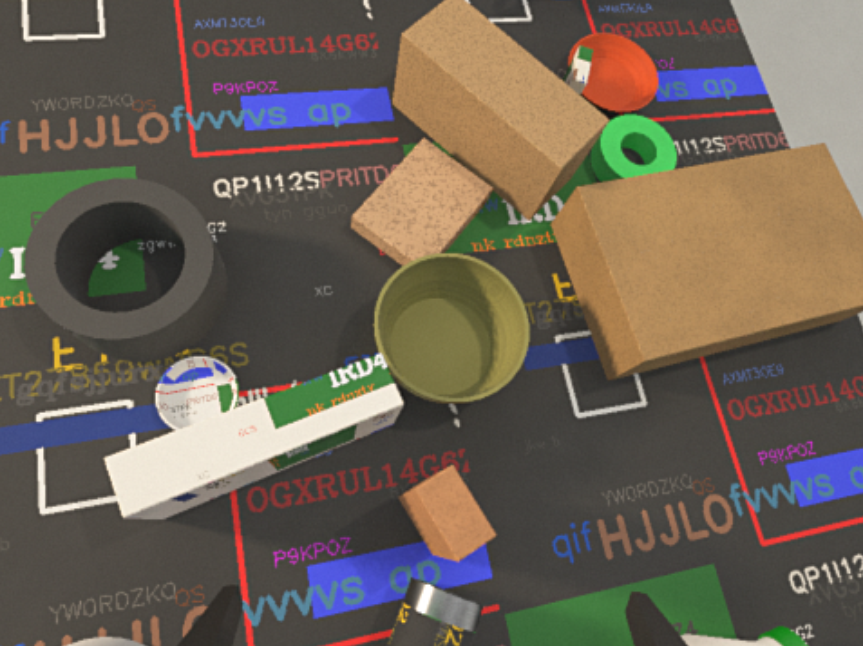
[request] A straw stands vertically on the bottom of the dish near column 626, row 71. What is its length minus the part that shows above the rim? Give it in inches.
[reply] About 0.5 inches.
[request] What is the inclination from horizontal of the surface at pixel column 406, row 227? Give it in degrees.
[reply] About 0°.
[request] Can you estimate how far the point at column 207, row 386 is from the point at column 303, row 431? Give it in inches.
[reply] About 4.1 inches.
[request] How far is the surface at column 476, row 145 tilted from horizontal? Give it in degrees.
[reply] About 90°.
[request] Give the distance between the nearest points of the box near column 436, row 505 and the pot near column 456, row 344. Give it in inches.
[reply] About 1.7 inches.
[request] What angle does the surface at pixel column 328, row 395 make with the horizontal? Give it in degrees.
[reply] About 0°.
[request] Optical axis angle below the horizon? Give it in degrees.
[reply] About 67°.
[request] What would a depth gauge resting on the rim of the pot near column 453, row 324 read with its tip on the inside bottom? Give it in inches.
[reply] About 1.7 inches.
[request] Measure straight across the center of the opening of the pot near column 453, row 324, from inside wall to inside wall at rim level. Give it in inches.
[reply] About 3.9 inches.
